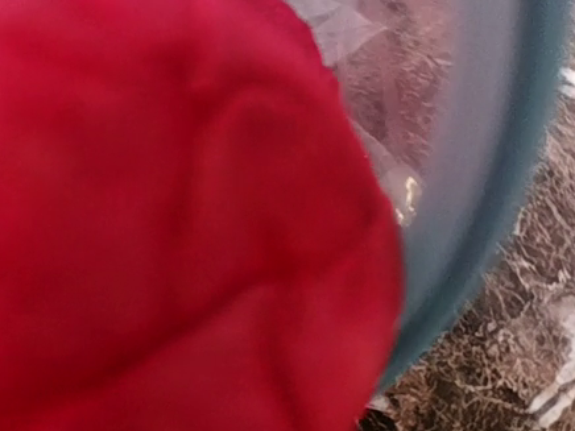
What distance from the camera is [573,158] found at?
0.14 metres

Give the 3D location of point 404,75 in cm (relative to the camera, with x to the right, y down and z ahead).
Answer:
(4.7, -5.6, 17.0)

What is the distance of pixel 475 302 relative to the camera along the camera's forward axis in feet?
0.39

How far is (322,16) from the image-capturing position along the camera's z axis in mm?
193

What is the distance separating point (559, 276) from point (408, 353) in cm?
5.4

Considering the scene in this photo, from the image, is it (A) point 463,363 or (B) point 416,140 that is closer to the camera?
(A) point 463,363

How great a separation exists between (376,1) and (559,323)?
160 millimetres

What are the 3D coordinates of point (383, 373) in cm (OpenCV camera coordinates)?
(2.5, 4.2, 11.2)

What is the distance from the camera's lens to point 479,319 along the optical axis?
0.12 m

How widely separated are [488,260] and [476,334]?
2.4 cm

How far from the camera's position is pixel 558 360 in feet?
0.35

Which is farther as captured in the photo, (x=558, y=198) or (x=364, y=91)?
(x=364, y=91)

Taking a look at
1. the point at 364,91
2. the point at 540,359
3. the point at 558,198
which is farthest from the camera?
the point at 364,91

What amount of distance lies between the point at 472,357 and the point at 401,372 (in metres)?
0.02

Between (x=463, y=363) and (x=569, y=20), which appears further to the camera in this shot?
(x=569, y=20)

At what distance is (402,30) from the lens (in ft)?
0.60

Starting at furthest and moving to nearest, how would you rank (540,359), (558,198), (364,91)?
(364,91), (558,198), (540,359)

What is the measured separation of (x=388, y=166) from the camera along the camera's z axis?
147 mm

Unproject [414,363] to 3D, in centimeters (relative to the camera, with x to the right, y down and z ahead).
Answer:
(3.4, 4.0, 11.3)

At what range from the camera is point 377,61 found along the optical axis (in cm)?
17.6

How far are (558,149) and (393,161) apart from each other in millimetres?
64

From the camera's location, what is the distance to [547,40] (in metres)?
0.17
